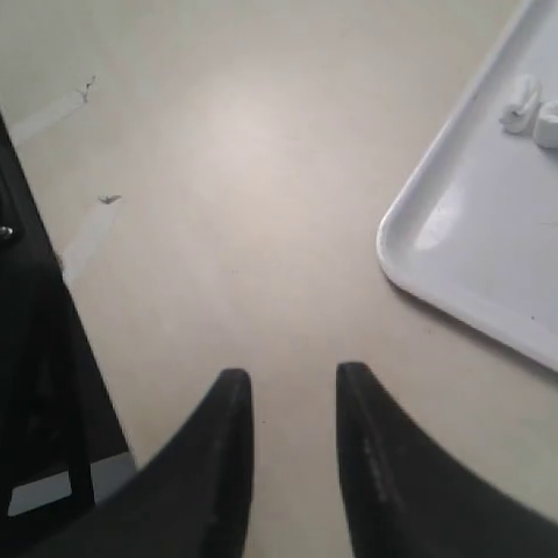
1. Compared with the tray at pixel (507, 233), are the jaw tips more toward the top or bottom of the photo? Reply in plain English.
The jaw tips are nearer the bottom of the photo than the tray at pixel (507, 233).
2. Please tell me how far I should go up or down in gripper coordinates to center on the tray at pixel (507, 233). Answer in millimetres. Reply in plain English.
In the gripper's own frame, the vertical correction needed to align with the tray at pixel (507, 233) is 25 mm down.
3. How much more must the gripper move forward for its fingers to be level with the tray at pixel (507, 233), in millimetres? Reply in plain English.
Along the gripper's pointing direction, the tray lies ahead of the fingertips by 197 mm.
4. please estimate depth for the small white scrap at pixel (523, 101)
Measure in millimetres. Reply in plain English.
The small white scrap at pixel (523, 101) has a depth from the camera of 327 mm.
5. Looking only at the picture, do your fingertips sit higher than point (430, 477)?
Yes.
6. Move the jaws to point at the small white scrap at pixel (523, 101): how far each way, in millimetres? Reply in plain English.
The horizontal and vertical correction to target the small white scrap at pixel (523, 101) is 135 mm to the right and 41 mm up.
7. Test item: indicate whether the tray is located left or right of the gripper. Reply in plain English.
To bring the tool in line with the tray, nudge it right.
